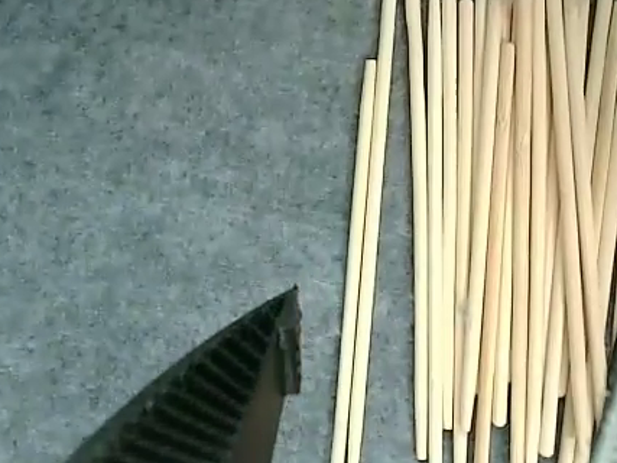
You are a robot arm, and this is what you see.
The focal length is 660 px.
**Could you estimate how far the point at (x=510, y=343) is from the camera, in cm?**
25.5

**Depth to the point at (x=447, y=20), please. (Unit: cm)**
23.6

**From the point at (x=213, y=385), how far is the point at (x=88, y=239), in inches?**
6.8

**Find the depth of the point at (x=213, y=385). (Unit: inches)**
4.2

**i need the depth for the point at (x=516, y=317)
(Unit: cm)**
25.1

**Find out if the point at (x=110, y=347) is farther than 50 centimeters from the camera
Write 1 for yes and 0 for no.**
0

